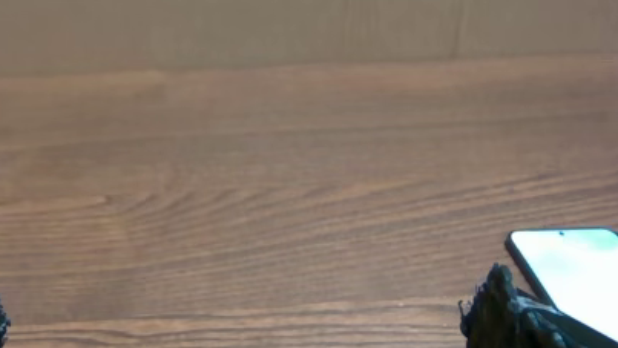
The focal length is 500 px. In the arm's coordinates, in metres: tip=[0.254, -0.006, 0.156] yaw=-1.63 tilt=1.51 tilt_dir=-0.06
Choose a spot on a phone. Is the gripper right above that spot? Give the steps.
Phone: pixel (589, 275)
Where the gripper would land: below the image
Offset right in the image ≈ 0.215 m
Offset up in the image ≈ 0.158 m
Image right, in the arm's axes = (cos(yaw), sin(yaw)) = (cos(-1.63), sin(-1.63)) = (-0.059, -0.998)
Image up, in the arm's axes = (-sin(yaw), cos(yaw)) = (0.998, -0.059)
Move = offset right * image right + offset up * image up = 0.215 * (-0.059, -0.998) + 0.158 * (0.998, -0.059) = (0.145, -0.224) m
Goal = tip + move = (0.254, -0.006) + (0.145, -0.224) = (0.399, -0.230) m
Length of the move = sqrt(0.145^2 + (-0.224)^2) = 0.267 m
Lined up (within 0.02 m)? 0.267 >= 0.02, so no
